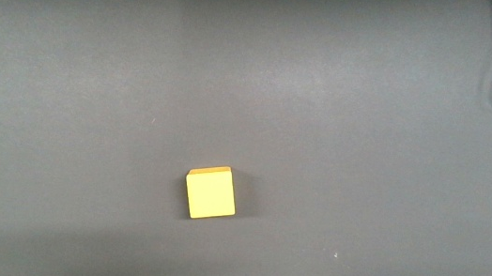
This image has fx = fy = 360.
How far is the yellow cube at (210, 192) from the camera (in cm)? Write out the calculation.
Actual size ≈ 5.4 cm
Endpoints: (208, 168), (212, 216)
Size in the image = √((212 - 208)² + (216 - 168)²) = 48 px
Distance = focal length × actual size / size in the image = 360 × 5.4 / 48 = 40.5 cm
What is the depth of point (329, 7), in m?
0.432
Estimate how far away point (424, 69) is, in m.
0.437
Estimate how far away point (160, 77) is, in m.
0.443
